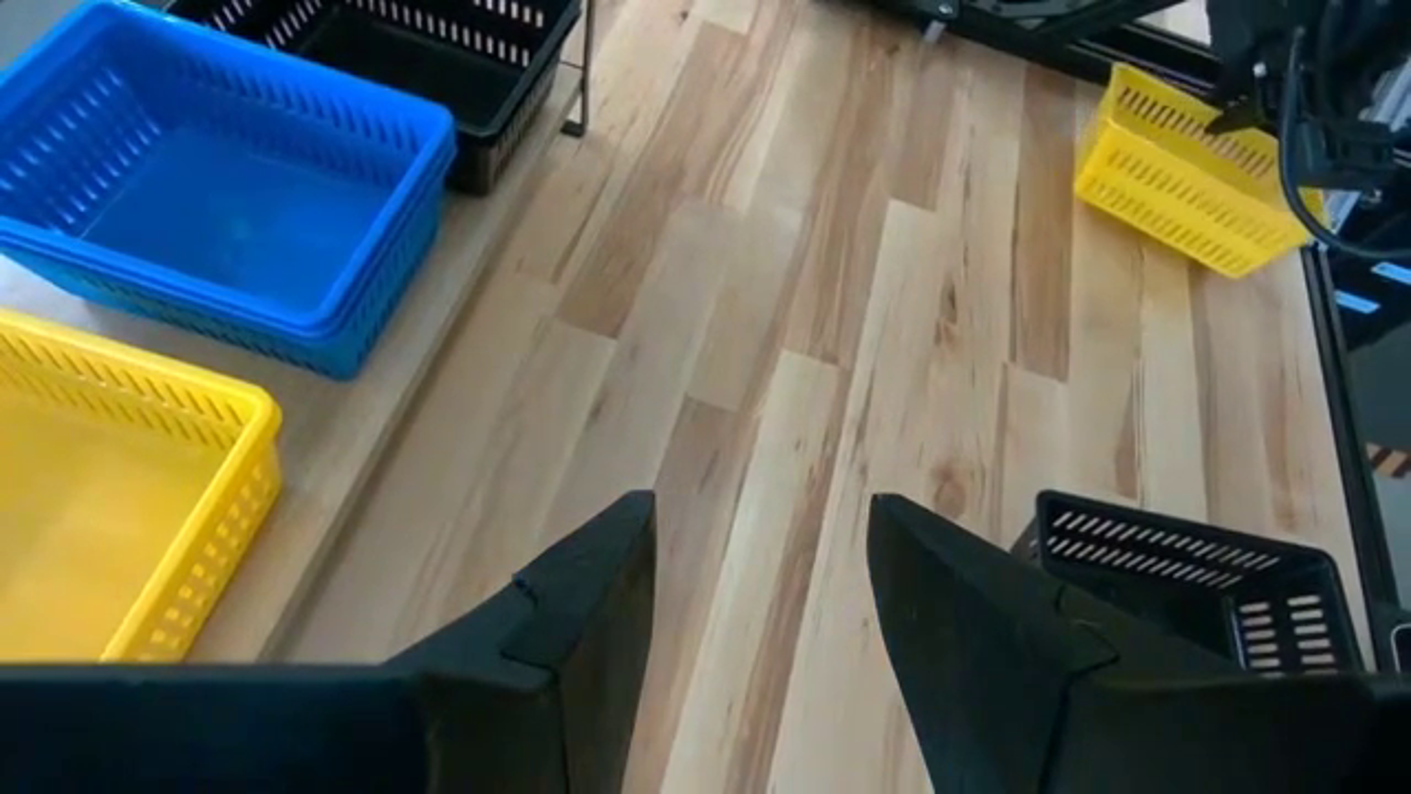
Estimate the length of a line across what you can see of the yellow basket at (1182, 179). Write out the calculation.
Real size ≈ 15.3 cm
Edge pixels: (1089, 126), (1308, 236)
Size in the image = sqrt((1308 - 1089)^2 + (236 - 126)^2) = 245 px
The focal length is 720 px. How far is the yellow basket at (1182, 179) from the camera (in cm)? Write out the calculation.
Distance = focal length * real size / size in the image = 720 * 15.3 / 245 = 45.0 cm
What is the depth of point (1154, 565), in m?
0.379
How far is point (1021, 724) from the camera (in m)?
0.066
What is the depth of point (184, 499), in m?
0.277
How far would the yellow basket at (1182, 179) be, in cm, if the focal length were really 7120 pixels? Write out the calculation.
Distance = focal length * real size / size in the image = 7120 * 15.3 / 245 = 444.6 cm
